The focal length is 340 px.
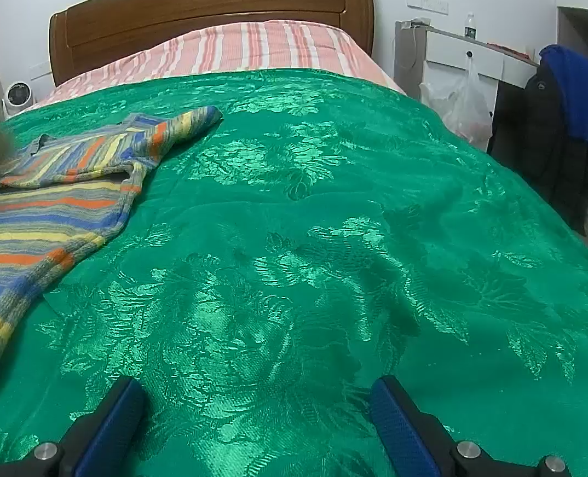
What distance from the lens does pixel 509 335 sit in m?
0.11

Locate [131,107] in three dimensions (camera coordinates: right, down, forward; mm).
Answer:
(-296, -260, 554)

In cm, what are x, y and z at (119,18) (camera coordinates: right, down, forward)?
(-90.4, -128.9, 141.7)

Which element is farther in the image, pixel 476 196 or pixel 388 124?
pixel 388 124

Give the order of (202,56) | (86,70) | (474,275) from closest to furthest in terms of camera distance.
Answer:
(474,275), (202,56), (86,70)

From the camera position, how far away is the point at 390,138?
0.31 m

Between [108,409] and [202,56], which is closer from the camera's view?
[108,409]

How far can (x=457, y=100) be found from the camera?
4.390 ft

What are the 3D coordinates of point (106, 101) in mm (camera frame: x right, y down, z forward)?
(-437, -354, 685)

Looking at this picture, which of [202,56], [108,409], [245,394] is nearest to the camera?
[108,409]

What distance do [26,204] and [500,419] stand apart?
32.0cm

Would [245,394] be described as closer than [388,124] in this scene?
Yes

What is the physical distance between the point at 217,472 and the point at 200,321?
0.06 m

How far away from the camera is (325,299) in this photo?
0.13 meters

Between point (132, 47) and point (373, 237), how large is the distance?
1.92 metres

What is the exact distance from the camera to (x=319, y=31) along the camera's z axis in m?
1.33

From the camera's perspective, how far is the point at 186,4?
1.42 meters

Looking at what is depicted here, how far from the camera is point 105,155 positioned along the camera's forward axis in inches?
11.44

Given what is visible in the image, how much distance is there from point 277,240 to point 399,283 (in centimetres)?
6.4

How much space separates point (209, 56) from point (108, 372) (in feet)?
4.68

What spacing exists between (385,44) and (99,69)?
1.54 metres

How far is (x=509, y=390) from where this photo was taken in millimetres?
90

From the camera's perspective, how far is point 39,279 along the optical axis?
0.428 ft
